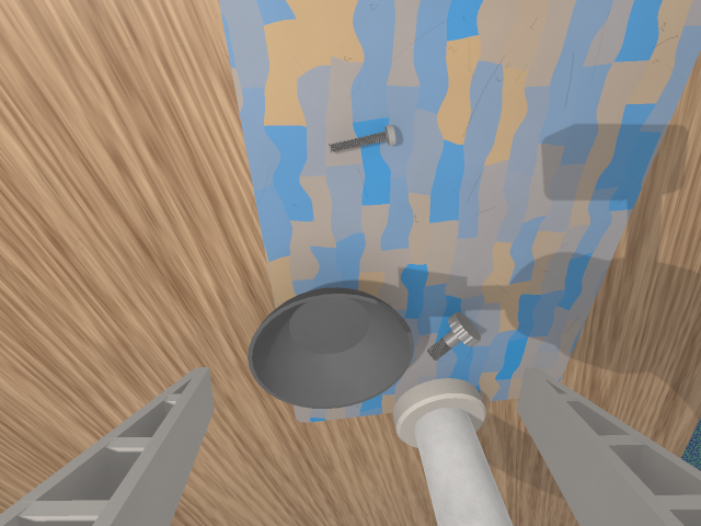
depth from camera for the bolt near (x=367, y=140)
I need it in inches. About 9.1 in
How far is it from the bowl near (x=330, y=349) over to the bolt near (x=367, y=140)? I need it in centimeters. About 17.7 cm
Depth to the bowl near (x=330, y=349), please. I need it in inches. About 13.1 in
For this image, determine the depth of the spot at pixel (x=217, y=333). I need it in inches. About 12.4 in
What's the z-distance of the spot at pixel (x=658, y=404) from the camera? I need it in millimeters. About 449 mm
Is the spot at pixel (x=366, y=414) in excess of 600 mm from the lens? No
